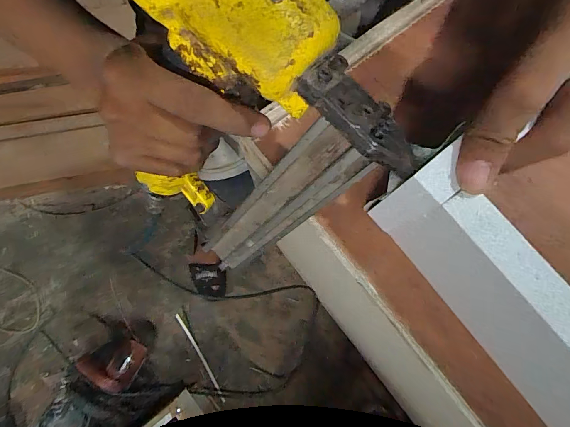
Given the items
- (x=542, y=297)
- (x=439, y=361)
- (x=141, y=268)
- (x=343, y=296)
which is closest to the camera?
(x=542, y=297)

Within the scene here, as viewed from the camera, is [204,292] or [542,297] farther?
[204,292]

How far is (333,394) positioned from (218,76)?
107.6 centimetres

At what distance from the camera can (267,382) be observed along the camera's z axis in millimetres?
1047

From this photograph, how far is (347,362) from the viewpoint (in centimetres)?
107.1

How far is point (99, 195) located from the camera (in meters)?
1.211

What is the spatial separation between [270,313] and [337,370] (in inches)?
10.78

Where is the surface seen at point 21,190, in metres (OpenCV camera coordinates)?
(-1.020, -0.090, 1.203)

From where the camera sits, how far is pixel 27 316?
3.559 feet

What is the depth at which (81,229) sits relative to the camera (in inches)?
46.08

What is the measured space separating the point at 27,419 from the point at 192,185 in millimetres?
1252

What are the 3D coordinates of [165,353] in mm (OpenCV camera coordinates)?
(-393, 461, 1059)

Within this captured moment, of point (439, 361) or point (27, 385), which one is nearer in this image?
point (439, 361)

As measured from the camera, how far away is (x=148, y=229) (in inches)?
44.75

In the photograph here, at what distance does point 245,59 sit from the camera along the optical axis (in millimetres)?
151

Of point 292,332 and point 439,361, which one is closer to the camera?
point 439,361

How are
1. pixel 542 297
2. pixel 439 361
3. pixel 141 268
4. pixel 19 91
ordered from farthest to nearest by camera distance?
pixel 19 91, pixel 141 268, pixel 439 361, pixel 542 297

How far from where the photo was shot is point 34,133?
4.529 feet

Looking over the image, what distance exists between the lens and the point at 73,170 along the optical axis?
4.744ft

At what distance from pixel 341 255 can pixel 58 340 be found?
124.8 centimetres

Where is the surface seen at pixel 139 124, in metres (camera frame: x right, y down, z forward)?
(-0.087, -0.053, 0.191)

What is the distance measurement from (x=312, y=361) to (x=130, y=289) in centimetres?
65.8

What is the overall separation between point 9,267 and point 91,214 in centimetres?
33.9
